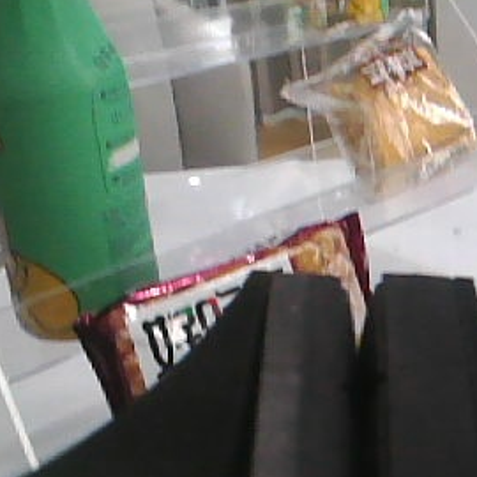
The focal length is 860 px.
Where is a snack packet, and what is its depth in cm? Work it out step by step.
Location: (393, 108)
Edges: (347, 54), (424, 177)
Size in pixels = √((424 − 347)² + (177 − 54)²) = 145 px
Physical size ≈ 9.0 cm
Distance = focal length × physical size ÷ size in pixels = 860 × 9.0 ÷ 145 = 53.4 cm
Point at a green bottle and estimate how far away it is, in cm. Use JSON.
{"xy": [52, 103], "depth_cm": 36.3}
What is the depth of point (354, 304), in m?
0.432
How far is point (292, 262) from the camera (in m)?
0.406
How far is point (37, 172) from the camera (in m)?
0.368
